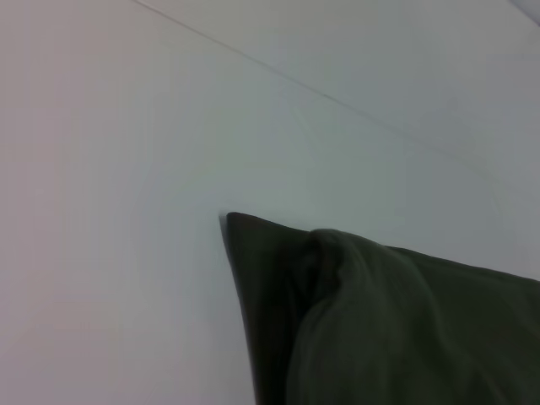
How far does the camera sit from the surface at 26,215? In mm, please. No need to be exact. Number only. -> 213
Need depth of the surface at 346,218 from the camera. In mm, please. No need to be exact. Number only. -> 329
Which is further into the scene, the surface at 499,69 or the surface at 90,172? -> surface at 499,69
The surface at 240,271 or the surface at 62,224: which one is farther away from the camera? -> surface at 240,271
The surface at 342,144 is less than 700 mm from camera, true? Return a boolean. -> True
Kindly provide the distance between the surface at 342,144 and the surface at 26,215. In mm, please. No need to be exact. Number only. -> 229
